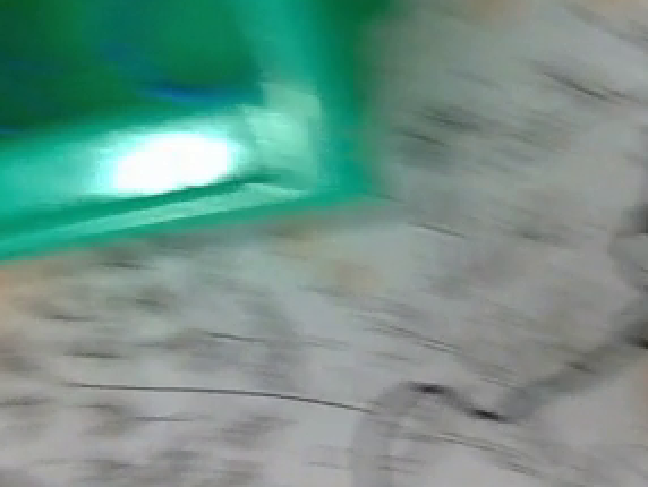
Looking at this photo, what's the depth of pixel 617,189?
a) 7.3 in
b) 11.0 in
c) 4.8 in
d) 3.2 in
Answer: a)
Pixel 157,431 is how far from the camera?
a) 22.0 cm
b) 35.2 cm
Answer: a)
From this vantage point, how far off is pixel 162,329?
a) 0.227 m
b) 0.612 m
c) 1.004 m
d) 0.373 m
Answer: a)
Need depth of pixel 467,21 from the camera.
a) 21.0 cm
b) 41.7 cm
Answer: a)
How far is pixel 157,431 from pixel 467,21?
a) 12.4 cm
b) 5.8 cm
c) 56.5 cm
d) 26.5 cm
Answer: a)
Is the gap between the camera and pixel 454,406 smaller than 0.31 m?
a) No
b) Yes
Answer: b)
